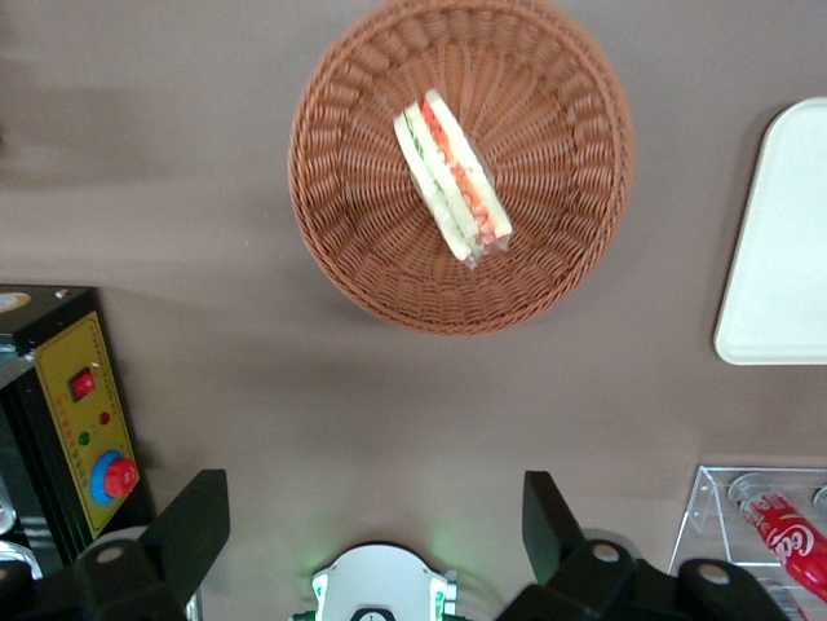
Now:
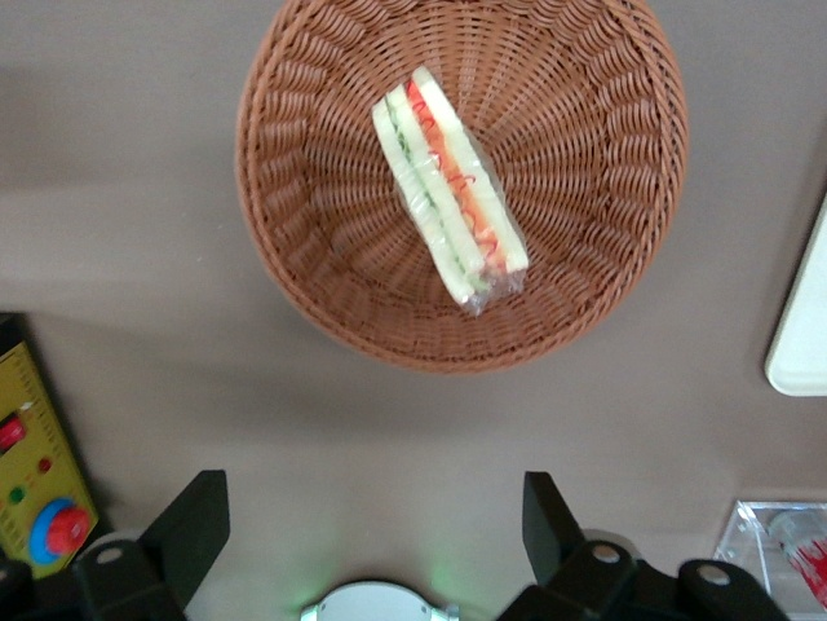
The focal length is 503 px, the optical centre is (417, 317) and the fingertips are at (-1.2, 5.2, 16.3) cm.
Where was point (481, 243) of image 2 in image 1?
[476, 216]
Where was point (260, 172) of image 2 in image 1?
[306, 167]
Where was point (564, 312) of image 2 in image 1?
[543, 285]
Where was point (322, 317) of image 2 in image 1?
[349, 285]
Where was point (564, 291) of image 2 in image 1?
[543, 269]
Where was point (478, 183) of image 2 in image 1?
[474, 172]
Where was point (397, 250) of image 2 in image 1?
[409, 234]
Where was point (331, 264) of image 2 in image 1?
[356, 245]
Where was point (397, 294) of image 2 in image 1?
[408, 272]
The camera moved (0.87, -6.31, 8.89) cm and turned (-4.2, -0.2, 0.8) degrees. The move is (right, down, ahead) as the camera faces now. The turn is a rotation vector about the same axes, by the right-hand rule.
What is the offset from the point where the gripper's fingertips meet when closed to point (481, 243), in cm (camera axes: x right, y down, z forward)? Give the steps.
Match in image 1: (476, 216)
Lens distortion: small
With the camera's turn undone = (476, 216) rotated by (4.2, 0.2, -0.8) degrees = (477, 176)
Shift in y = 176 - 243 = -67 px
Pixels from centre = 176 - 317 = -141 px
Depth = (focal length * move down - pixels from centre * move ahead) / shift = (503 * (-6.31) - (-141) * 8.89) / (-67) = (-3173.93 - (-1253.49)) / (-67) = -1920.44 / (-67) = 28.7 cm
Right of the camera = (x - centre x) * depth / focal length = (481 - 417) * 28.7 / 503 = 3.7 cm
Down from the camera = (y - centre y) * depth / focal length = (243 - 317) * 28.7 / 503 = -4.2 cm
From the fingertips = (right, down, depth) - fingertips = (3.7, -4.2, 28.7) - (-1.2, 5.2, 16.3) = (4.9, -9.4, 12.4) cm
Between the fingers? no
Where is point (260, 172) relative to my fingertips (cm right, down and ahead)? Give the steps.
Match in image 1: (306, 167)
Lens distortion: small
With the camera's turn undone = (306, 167) rotated by (4.2, 0.2, -0.8) degrees = (303, 128)
Shift in y = 128 - 172 = -44 px
Pixels from centre = 128 - 317 = -189 px
Depth = (focal length * move down - pixels from centre * move ahead) / shift = (503 * (-6.31) - (-189) * 8.89) / (-44) = (-3173.93 - (-1680.21)) / (-44) = -1493.72 / (-44) = 33.9 cm
Right of the camera = (x - centre x) * depth / focal length = (260 - 417) * 33.9 / 503 = -10.6 cm
Down from the camera = (y - centre y) * depth / focal length = (172 - 317) * 33.9 / 503 = -9.8 cm
From the fingertips = (right, down, depth) - fingertips = (-10.6, -9.8, 33.9) - (-1.2, 5.2, 16.3) = (-9.4, -15.0, 17.6) cm
Between the fingers? no
